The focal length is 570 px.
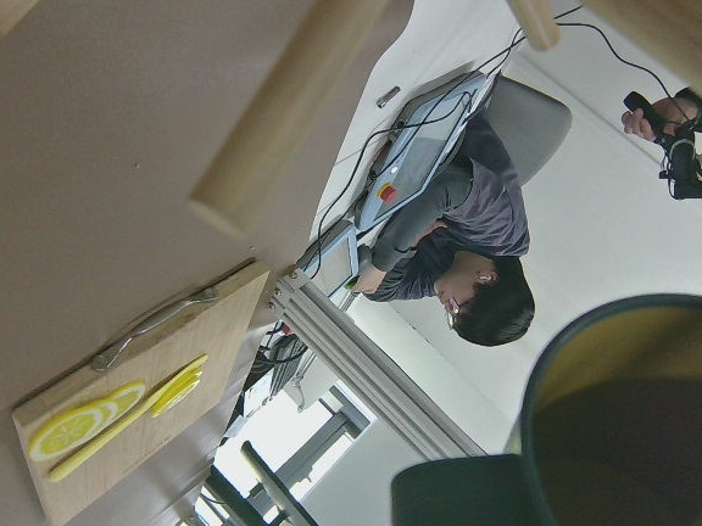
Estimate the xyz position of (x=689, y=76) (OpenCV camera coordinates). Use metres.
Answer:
(0.056, -0.031, 0.092)

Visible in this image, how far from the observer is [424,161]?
1048 millimetres

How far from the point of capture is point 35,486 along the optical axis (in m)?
0.524

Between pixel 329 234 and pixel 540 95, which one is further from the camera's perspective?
pixel 540 95

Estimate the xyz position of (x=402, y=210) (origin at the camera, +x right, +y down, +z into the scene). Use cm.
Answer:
(11.8, -12.1, 128.7)

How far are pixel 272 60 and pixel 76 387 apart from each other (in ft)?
0.916

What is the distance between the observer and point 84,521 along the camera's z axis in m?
0.770

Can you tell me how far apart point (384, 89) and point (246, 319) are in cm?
36.6

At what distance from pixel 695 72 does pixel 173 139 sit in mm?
277

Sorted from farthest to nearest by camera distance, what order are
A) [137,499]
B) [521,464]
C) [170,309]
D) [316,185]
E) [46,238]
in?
[137,499] > [316,185] > [170,309] > [46,238] > [521,464]

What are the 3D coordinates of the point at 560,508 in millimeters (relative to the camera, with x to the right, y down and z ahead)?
(59, 69, 157)

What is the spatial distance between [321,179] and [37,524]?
49.5 cm

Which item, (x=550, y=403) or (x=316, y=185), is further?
(x=316, y=185)

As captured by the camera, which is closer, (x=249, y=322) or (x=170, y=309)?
(x=170, y=309)

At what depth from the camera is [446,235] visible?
58.82 inches

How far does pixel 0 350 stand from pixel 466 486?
12.85 inches

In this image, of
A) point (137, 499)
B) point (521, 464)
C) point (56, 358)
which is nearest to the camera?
point (521, 464)

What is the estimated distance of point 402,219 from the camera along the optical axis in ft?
4.227

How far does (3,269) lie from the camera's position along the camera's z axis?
29.0cm

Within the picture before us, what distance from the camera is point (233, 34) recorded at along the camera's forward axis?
0.291m

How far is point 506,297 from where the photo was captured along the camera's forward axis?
1405mm

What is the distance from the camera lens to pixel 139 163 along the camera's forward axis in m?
0.310

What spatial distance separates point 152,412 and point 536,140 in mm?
1430
